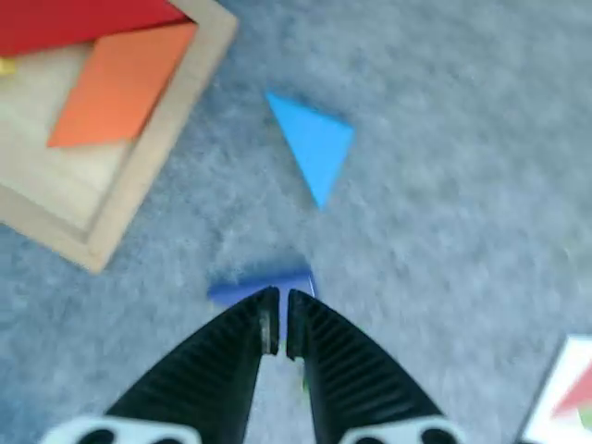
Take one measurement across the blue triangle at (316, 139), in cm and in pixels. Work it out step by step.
Physical size ≈ 2.2 cm
Edge pixels: (292, 151), (347, 125)
Size in pixels = √((347 − 292)² + (151 − 125)²) = 61 px
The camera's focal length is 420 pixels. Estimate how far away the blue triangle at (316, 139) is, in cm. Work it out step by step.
Depth = focal length × physical size ÷ size in pixels = 420 × 2.2 ÷ 61 = 15.1 cm
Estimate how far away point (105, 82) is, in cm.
14.9
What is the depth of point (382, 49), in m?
0.153
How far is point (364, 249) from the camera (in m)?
0.183
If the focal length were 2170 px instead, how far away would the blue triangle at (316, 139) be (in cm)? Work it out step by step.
Depth = focal length × physical size ÷ size in pixels = 2170 × 2.2 ÷ 61 = 78.3 cm
